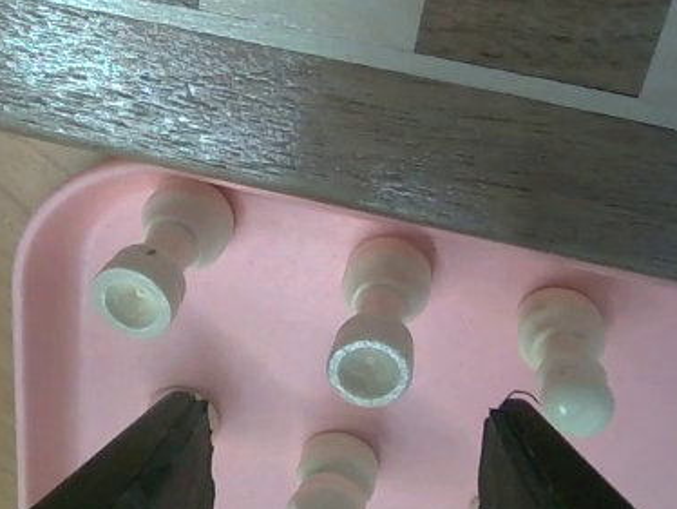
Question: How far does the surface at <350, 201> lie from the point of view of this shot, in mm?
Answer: about 107 mm

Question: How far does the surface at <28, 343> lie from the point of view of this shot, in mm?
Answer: about 145 mm

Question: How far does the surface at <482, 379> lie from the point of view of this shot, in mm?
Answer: about 145 mm

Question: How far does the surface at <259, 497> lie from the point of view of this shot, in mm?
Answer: about 171 mm

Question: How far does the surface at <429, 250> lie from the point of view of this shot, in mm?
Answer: about 133 mm

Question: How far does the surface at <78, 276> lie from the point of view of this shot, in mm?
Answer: about 146 mm

